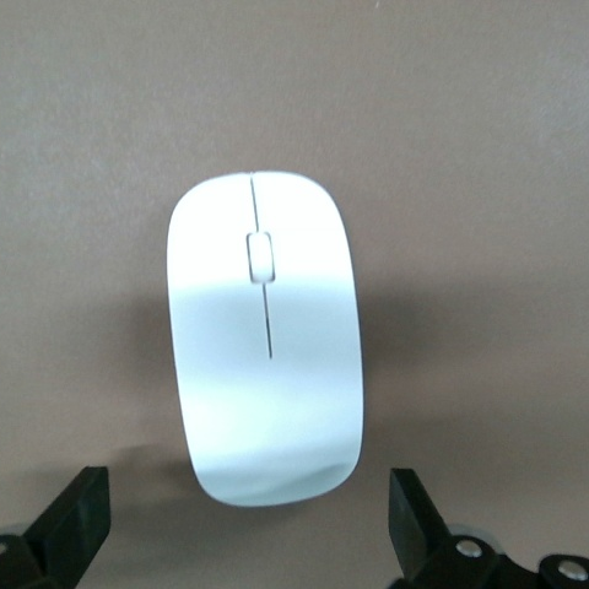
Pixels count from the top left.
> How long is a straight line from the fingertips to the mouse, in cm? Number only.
6.4
